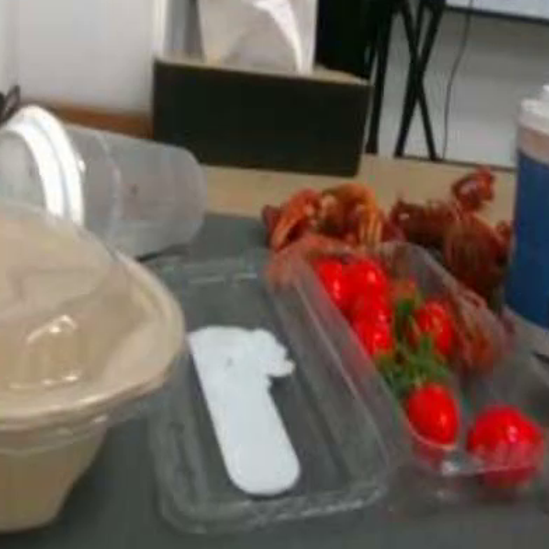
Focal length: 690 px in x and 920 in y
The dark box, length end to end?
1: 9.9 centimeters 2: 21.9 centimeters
2
